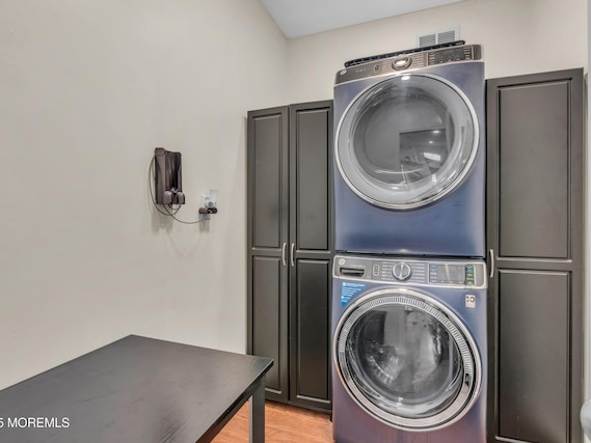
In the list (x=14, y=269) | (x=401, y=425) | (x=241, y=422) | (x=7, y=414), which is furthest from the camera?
(x=241, y=422)

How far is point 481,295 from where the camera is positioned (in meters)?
1.40

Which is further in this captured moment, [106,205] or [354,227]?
[354,227]

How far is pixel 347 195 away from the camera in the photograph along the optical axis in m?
1.69

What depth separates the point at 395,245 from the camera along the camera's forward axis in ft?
5.26

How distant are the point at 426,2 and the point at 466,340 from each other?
8.51ft

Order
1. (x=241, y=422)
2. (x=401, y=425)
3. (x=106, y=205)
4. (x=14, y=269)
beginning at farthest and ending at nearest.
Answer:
1. (x=241, y=422)
2. (x=401, y=425)
3. (x=106, y=205)
4. (x=14, y=269)

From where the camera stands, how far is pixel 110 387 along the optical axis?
2.96 ft

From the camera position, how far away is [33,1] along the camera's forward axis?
1029mm

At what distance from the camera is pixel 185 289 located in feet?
5.64

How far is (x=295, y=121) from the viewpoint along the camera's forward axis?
2088 millimetres

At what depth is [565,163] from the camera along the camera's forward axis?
5.19 feet

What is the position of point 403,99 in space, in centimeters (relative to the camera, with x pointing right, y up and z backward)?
(56, 63, -159)

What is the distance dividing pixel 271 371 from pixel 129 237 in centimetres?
139

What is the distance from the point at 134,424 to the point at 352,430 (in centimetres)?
129

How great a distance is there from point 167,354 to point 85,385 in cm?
26

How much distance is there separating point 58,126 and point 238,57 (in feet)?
4.76

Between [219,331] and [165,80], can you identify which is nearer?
[165,80]

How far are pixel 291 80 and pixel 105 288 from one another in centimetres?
257

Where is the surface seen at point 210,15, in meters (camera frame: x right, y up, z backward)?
(-0.52, 1.27, -1.91)

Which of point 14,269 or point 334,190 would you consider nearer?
point 14,269

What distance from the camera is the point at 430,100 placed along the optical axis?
1539mm

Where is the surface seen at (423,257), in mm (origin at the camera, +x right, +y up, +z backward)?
(642, -183, -1554)
